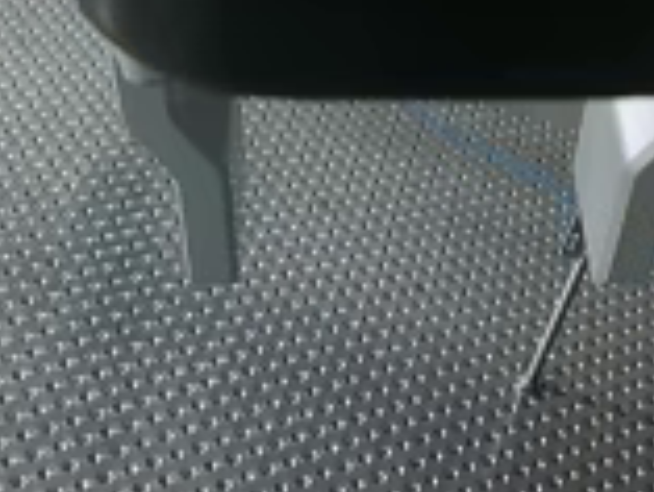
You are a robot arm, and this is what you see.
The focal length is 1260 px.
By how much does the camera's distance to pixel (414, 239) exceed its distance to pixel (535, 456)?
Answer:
143 millimeters
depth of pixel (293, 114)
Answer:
1001 millimeters
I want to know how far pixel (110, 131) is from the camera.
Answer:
923 millimeters
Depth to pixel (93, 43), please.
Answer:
1015 millimeters
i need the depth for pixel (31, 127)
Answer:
906 millimeters
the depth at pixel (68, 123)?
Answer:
920 millimeters
